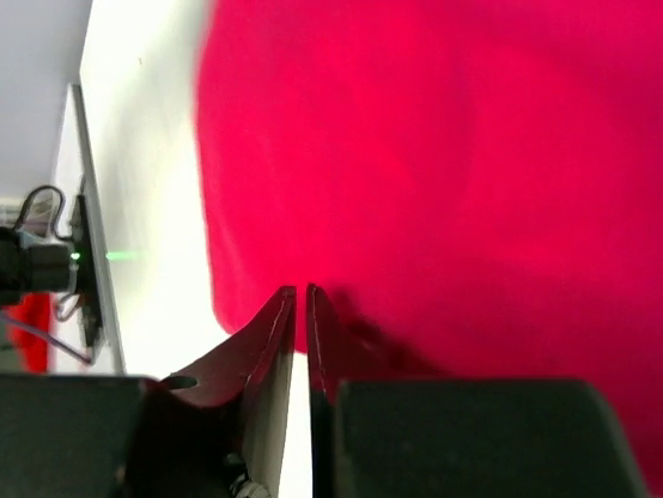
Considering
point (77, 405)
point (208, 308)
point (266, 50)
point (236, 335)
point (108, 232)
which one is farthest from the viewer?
point (108, 232)

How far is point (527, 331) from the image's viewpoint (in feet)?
0.37

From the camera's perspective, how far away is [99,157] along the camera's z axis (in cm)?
55.3

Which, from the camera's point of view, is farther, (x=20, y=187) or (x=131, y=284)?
(x=20, y=187)

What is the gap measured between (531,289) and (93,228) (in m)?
0.56

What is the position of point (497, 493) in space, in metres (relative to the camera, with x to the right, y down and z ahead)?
(0.010, 0.015, 0.029)

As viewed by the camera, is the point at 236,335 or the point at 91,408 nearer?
the point at 91,408

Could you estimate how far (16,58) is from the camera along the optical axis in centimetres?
65.2

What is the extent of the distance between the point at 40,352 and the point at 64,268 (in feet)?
0.92

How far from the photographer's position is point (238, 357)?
9.3 cm

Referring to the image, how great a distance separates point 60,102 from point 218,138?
2.039 ft

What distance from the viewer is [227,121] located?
0.26m

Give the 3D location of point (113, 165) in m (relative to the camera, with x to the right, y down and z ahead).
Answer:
(-0.239, -0.091, 0.505)

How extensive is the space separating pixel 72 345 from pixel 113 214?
0.811 ft

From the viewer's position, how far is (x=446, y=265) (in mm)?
134

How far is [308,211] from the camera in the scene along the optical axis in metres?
0.19

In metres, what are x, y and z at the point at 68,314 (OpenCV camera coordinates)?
(-0.357, 0.089, 0.625)

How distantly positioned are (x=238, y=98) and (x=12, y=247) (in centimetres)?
44.3

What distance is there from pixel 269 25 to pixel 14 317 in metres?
0.71

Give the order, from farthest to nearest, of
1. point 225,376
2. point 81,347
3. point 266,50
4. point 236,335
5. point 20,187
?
point 20,187 → point 81,347 → point 266,50 → point 236,335 → point 225,376

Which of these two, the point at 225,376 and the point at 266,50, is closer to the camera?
the point at 225,376

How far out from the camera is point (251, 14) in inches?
9.31

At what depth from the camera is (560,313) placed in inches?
4.20
